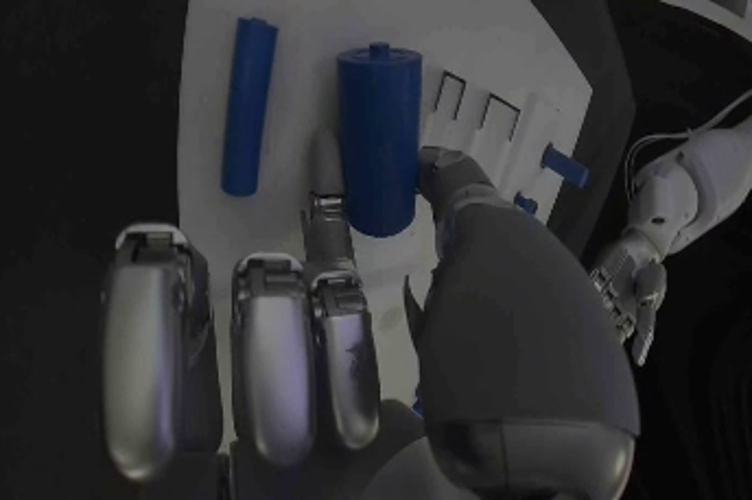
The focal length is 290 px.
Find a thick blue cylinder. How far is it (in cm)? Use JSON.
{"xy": [381, 132], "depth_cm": 10.9}
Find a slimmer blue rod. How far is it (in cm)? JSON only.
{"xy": [250, 103], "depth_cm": 9.2}
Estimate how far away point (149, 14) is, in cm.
7.3
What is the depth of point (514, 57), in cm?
18.8
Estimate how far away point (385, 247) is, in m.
0.185
